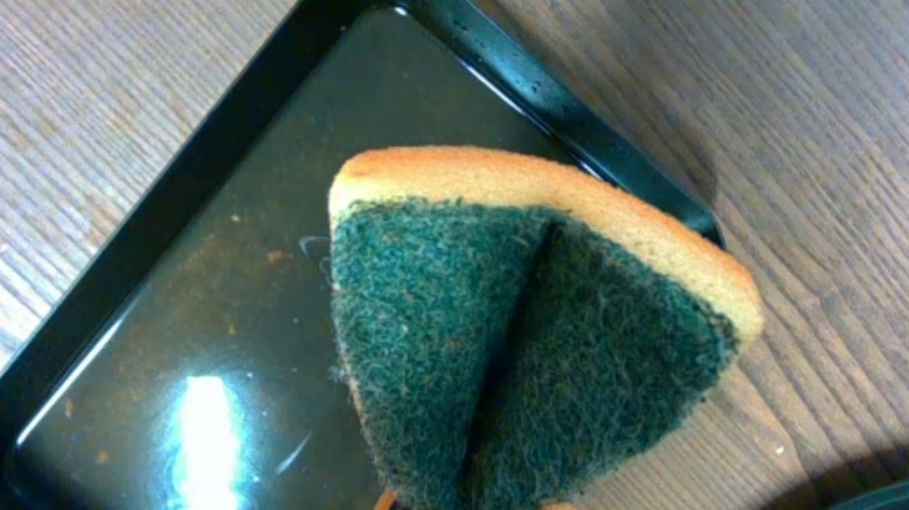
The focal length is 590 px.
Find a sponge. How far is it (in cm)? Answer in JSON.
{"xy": [547, 317], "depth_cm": 7.3}
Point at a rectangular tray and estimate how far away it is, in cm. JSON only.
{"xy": [149, 480], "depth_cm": 25.2}
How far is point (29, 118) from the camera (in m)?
0.239
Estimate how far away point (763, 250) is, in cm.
27.4
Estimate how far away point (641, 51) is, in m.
0.261
